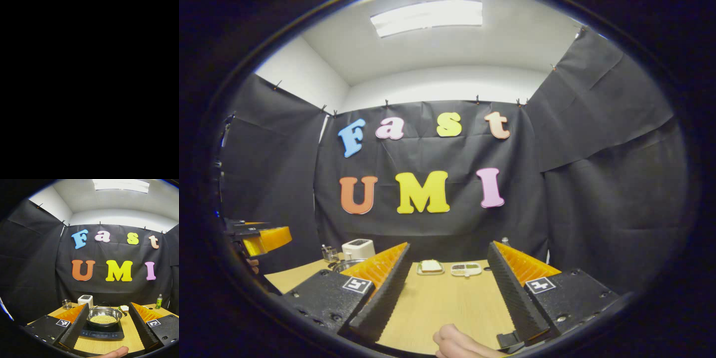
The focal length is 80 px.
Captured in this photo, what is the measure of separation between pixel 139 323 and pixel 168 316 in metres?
0.043

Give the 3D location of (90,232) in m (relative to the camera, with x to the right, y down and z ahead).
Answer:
(-0.012, -0.656, 1.157)

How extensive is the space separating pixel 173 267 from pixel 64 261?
1.703 metres

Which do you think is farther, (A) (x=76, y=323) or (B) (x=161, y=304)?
(B) (x=161, y=304)

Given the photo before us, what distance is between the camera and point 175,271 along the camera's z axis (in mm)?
657

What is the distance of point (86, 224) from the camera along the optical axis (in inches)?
49.36

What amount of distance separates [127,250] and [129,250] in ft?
0.089

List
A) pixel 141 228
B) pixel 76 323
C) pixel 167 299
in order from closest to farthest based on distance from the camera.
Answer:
pixel 76 323
pixel 167 299
pixel 141 228

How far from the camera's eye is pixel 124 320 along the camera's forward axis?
48.8 cm

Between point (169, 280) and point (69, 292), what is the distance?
157.0 centimetres

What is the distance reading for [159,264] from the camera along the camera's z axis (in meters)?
0.883

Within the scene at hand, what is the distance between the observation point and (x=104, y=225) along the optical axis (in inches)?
44.84

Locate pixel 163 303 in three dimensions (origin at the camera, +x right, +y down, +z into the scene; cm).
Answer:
(112.5, 65.6, 72.8)

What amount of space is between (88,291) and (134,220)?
6.067 ft

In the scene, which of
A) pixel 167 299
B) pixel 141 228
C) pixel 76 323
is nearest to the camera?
pixel 76 323

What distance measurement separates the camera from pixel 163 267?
0.843m

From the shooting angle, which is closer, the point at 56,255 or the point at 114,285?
the point at 114,285

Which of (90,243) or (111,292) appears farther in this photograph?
(90,243)

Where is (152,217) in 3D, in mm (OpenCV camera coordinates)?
(1505, -1613, 1173)

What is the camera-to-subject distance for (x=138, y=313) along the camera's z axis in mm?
84

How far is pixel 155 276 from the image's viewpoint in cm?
87.5

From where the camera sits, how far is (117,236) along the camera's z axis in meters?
1.076

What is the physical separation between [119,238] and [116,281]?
0.738m
